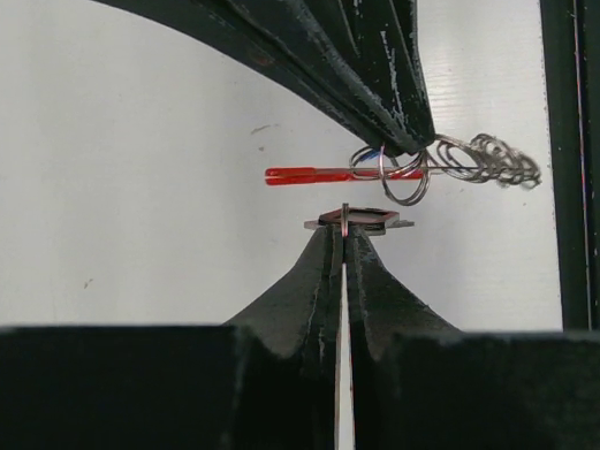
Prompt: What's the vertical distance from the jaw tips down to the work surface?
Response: 26.3 cm

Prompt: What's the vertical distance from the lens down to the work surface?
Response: 41.0 cm

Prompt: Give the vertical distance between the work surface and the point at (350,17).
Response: 27.7 cm

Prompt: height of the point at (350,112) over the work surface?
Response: 27.4 cm

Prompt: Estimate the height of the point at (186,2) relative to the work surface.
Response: 30.5 cm

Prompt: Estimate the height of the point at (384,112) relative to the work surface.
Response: 27.2 cm

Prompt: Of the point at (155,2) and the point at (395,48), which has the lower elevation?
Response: the point at (395,48)

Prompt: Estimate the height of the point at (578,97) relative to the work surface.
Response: 0.0 cm

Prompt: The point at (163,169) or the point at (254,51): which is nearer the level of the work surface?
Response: the point at (163,169)

